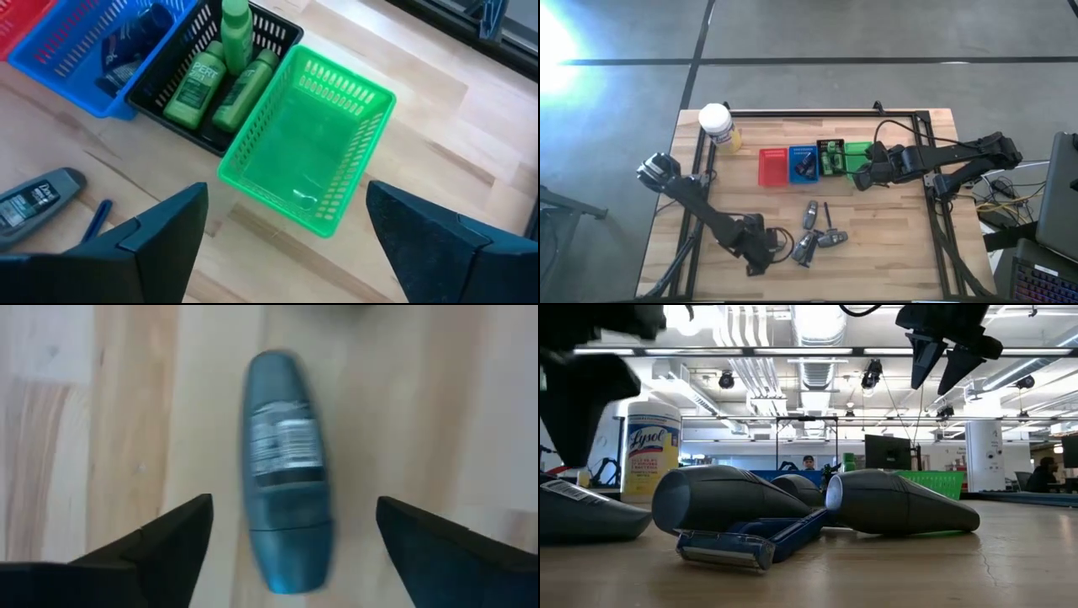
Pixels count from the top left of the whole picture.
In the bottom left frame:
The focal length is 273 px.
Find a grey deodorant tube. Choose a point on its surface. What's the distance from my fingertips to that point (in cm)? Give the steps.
Where the fingertips would meet: pixel (296, 506), depth ≈ 11.0 cm
Grey deodorant tube: pixel (286, 503), depth ≈ 11.8 cm
Ahead = object depth − fingertip depth = 11.8 − 11.0 = 0.8 cm
Right of the fingertips ≈ -0.4 cm
Down from the fingertips ≈ 0.0 cm
Total distance = √(ahead² + right² + down²) = √(0.8² + (-0.4)² + 0.0²) = 0.9 cm
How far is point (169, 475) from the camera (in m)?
0.153
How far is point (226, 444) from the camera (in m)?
0.152
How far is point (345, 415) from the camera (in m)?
0.154
